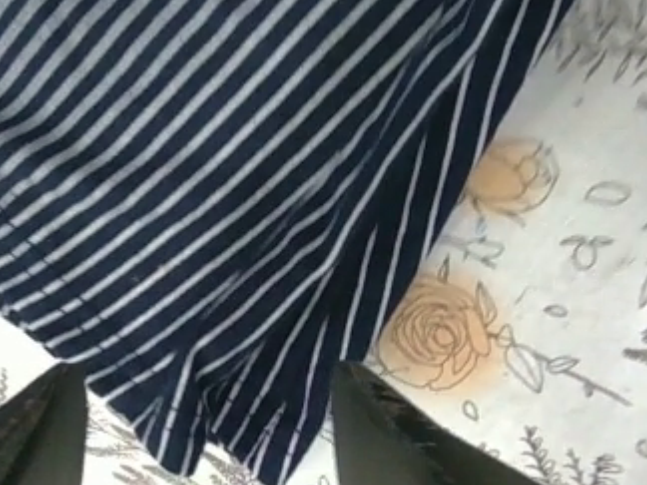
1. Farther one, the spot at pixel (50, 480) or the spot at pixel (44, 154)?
The spot at pixel (44, 154).
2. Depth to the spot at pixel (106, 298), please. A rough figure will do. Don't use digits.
Eight inches.
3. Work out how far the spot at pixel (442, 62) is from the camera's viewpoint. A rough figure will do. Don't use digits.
Eight inches.
